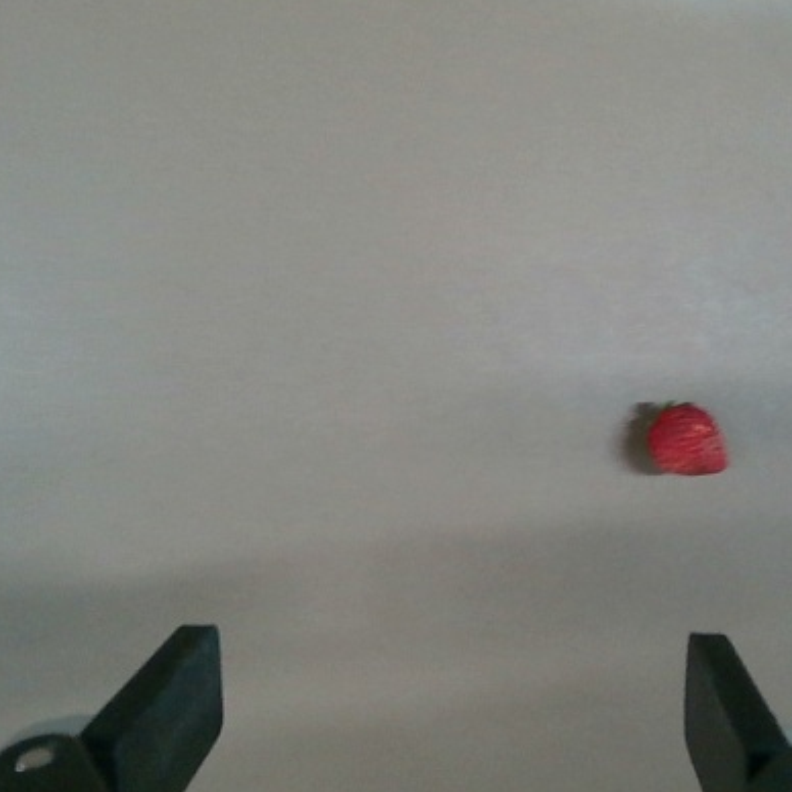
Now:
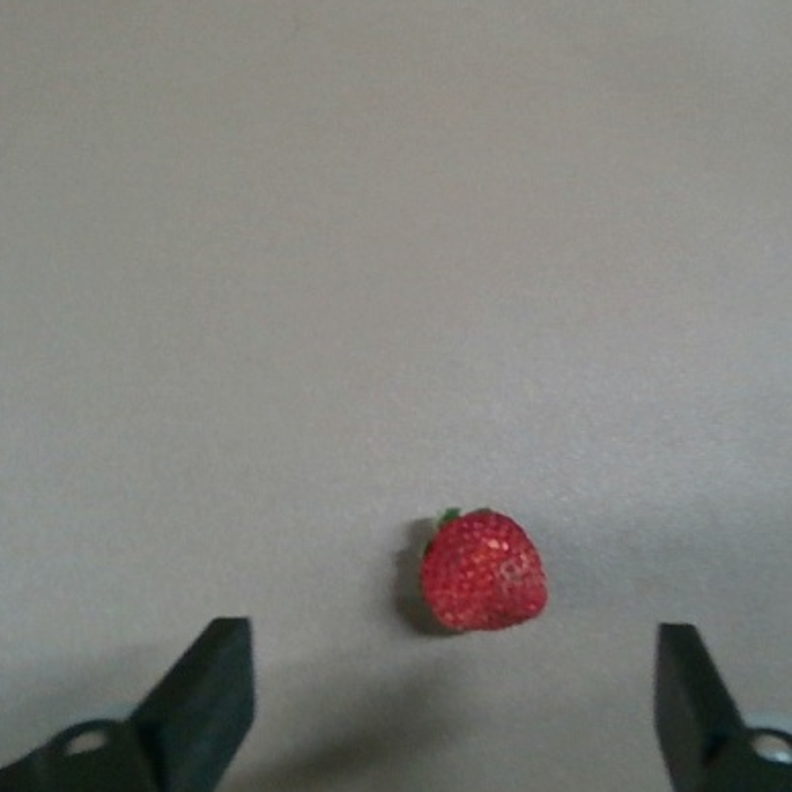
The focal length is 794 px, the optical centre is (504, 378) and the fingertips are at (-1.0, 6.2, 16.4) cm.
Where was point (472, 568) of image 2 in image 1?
[684, 440]
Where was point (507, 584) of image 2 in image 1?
[705, 452]
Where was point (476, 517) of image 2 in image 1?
[686, 408]
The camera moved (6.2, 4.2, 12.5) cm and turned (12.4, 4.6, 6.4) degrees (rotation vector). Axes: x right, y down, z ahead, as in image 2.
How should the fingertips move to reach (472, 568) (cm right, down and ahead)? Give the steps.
Match in image 1: (684, 440)
Lens distortion: small
Corrected for the turn = (684, 440) rotated by (-12.4, -4.6, -6.4) degrees = (639, 598)
Shift in x = 639 - 472 = 167 px
Pixels from centre = 639 - 504 = 135 px
Depth = (focal length × move right - pixels from centre × move ahead) / shift = (794 × 6.2 - 135 × 12.5) / 167 = (4922.8 - 1687.5) / 167 = 3235.3 / 167 = 19.4 cm
Right of the camera = (x - centre x) × depth / focal length = (472 - 504) × 19.4 / 794 = -0.8 cm
Down from the camera = (y - centre y) × depth / focal length = (568 - 378) × 19.4 / 794 = 4.6 cm
From the fingertips = (right, down, depth) - fingertips = (-0.8, 4.6, 19.4) - (-1.0, 6.2, 16.4) = (0.2, -1.6, 3.0) cm
Would closing now pinch that exact spot? no
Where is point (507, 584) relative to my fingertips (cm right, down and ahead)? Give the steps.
Match in image 1: (705, 452)
Lens distortion: small
Corrected for the turn = (705, 452) rotated by (-12.4, -4.6, -6.4) degrees = (662, 608)
Shift in x = 662 - 507 = 155 px
Pixels from centre = 662 - 504 = 158 px
Depth = (focal length × move right - pixels from centre × move ahead) / shift = (794 × 6.2 - 158 × 12.5) / 155 = (4922.8 - 1975) / 155 = 2947.8 / 155 = 19.0 cm
Right of the camera = (x - centre x) × depth / focal length = (507 - 504) × 19.0 / 794 = 0.1 cm
Down from the camera = (y - centre y) × depth / focal length = (584 - 378) × 19.0 / 794 = 4.9 cm
From the fingertips = (right, down, depth) - fingertips = (0.1, 4.9, 19.0) - (-1.0, 6.2, 16.4) = (1.1, -1.3, 2.6) cm
Would closing now pinch that exact spot? no
